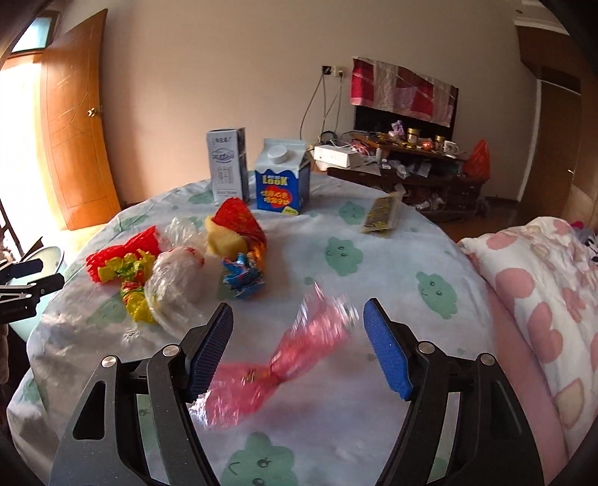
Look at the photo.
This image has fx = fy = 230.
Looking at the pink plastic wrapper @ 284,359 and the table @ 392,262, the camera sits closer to the pink plastic wrapper.
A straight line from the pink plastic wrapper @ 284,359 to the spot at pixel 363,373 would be 64 millimetres long.
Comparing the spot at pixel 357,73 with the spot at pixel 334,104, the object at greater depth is the spot at pixel 334,104.
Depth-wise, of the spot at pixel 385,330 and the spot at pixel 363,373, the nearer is the spot at pixel 385,330.
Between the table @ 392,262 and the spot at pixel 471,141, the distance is 2241 millimetres.
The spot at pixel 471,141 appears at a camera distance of 1541 millimetres.
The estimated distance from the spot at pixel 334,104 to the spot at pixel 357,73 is 318 millimetres.
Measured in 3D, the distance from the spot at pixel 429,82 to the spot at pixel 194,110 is 1770 millimetres.
